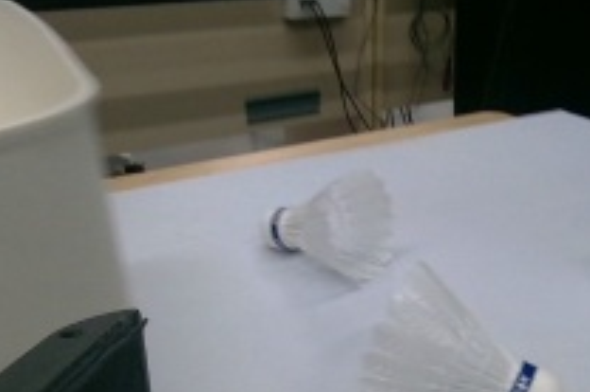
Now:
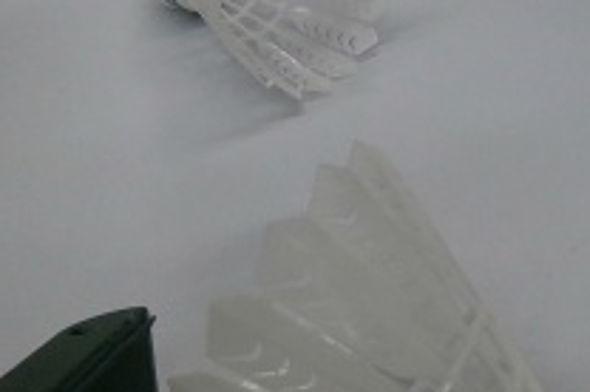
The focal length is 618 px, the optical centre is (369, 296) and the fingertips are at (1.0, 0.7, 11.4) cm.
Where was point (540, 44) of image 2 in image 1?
[474, 254]
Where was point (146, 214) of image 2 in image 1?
[292, 333]
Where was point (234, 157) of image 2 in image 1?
[330, 308]
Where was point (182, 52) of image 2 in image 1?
[287, 267]
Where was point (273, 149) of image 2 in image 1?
[350, 303]
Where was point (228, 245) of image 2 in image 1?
[339, 342]
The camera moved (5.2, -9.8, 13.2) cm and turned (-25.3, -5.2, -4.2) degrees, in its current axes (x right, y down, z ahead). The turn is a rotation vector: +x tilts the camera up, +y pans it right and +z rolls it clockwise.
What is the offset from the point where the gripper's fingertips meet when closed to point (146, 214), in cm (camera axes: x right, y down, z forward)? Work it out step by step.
Same point in image 1: (292, 333)
Lens distortion: small
Corrected for the turn = (292, 333) rotated by (25.3, 5.2, 4.2) degrees = (354, 45)
Parallax in x = 354 − 146 = 208 px
Pixels from centre = 354 − 369 = -15 px
Depth = (focal length × move right − pixels from centre × move ahead) ÷ parallax = (618 × 5.2 − (-15) × 13.2) ÷ 208 = (3213.6 − (-198)) ÷ 208 = 3411.6 ÷ 208 = 16.4 cm
Right of the camera = (x − centre x) × depth ÷ focal length = (146 − 369) × 16.4 ÷ 618 = -5.9 cm
Down from the camera = (y − centre y) × depth ÷ focal length = (214 − 296) × 16.4 ÷ 618 = -2.2 cm
From the fingertips = (right, down, depth) − fingertips = (-5.9, -2.2, 16.4) − (1.0, 0.7, 11.4) = (-6.9, -2.9, 5.0) cm
Would closing now pinch that exact spot? no
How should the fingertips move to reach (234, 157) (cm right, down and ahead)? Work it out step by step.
Same point in image 1: (330, 308)
Lens distortion: small
Corrected for the turn = (330, 308) rotated by (25.3, 5.2, 4.2) degrees = (396, 18)
Parallax in x = 396 − 234 = 162 px
Pixels from centre = 396 − 369 = 27 px
Depth = (focal length × move right − pixels from centre × move ahead) ÷ parallax = (618 × 5.2 − 27 × 13.2) ÷ 162 = (3213.6 − 356.4) ÷ 162 = 2857.2 ÷ 162 = 17.6 cm
Right of the camera = (x − centre x) × depth ÷ focal length = (234 − 369) × 17.6 ÷ 618 = -3.8 cm
Down from the camera = (y − centre y) × depth ÷ focal length = (157 − 296) × 17.6 ÷ 618 = -4.0 cm
From the fingertips = (right, down, depth) − fingertips = (-3.8, -4.0, 17.6) − (1.0, 0.7, 11.4) = (-4.8, -4.7, 6.2) cm
Would closing now pinch that exact spot? no
